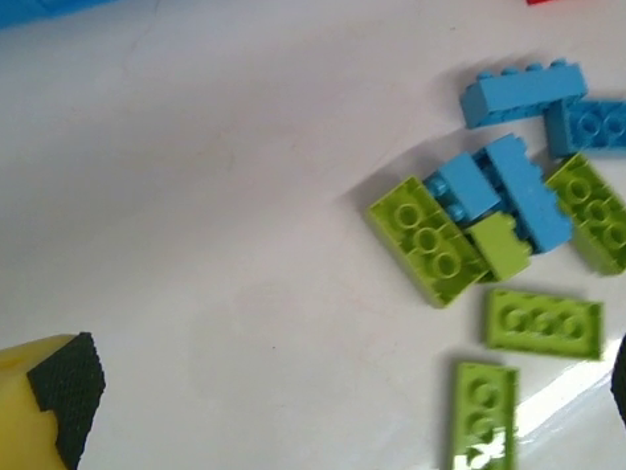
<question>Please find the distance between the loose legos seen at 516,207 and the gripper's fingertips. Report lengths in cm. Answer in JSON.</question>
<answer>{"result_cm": 19.8}</answer>
